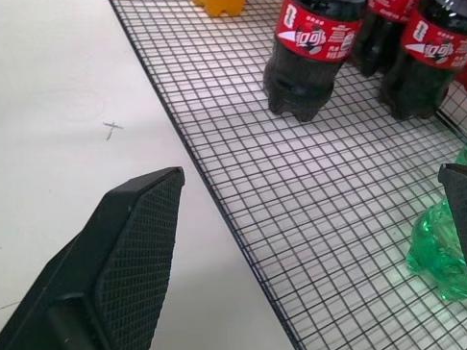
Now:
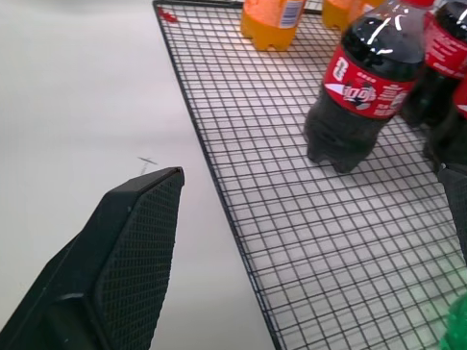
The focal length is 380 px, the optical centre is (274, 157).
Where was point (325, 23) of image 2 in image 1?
out of view
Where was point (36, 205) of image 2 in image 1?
[5, 175]
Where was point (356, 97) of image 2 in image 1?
[308, 42]
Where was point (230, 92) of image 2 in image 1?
[187, 57]
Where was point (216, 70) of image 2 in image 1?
[172, 38]
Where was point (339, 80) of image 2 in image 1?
[290, 27]
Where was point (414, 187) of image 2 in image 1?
[374, 130]
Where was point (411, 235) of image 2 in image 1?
[374, 171]
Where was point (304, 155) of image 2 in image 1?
[266, 108]
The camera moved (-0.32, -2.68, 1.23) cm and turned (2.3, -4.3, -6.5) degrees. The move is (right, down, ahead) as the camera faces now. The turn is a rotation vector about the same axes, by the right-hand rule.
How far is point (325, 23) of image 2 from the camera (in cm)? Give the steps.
In image 1: out of view, so can't triangulate
Depth ≈ 48.6 cm
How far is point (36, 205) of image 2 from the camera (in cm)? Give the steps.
In image 1: (5, 175)
Lens distortion: too large to triangulate
Depth ≈ 22.7 cm
